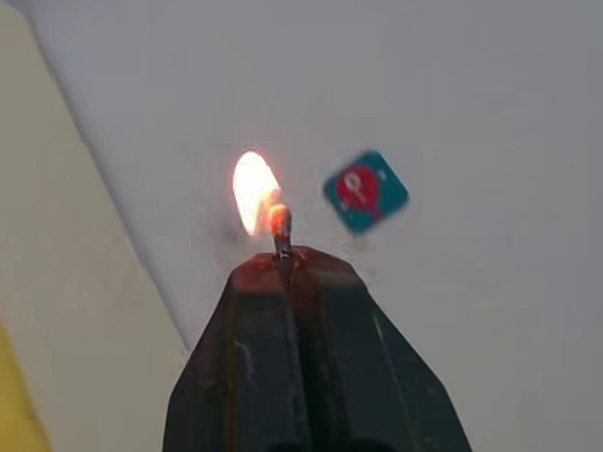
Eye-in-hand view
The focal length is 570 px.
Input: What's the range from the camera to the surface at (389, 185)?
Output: 0.619 meters
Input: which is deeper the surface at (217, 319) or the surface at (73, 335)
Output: the surface at (73, 335)
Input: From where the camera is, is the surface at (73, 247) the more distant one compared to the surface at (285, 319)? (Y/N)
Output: Y
